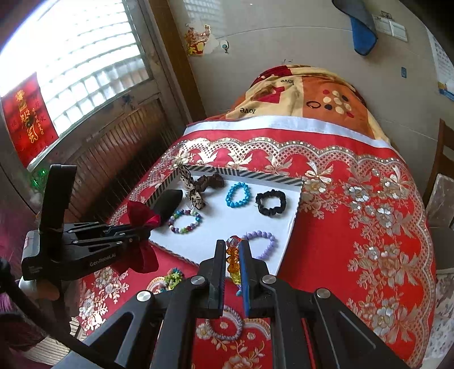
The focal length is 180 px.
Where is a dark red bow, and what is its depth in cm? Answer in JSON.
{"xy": [141, 259], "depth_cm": 21.4}
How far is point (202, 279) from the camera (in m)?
0.08
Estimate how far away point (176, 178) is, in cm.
46.6
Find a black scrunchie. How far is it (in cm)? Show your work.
Position in the image: (264, 210)
Endpoints: (257, 206), (285, 199)
Apparent size = sqrt((285 - 257)**2 + (206 - 199)**2) = 29 px
Actual size ~ 5.7 cm
Depth = focal length * actual size / apparent size = 180 * 5.7 / 29 = 35.4 cm
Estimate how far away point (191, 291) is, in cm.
6.9
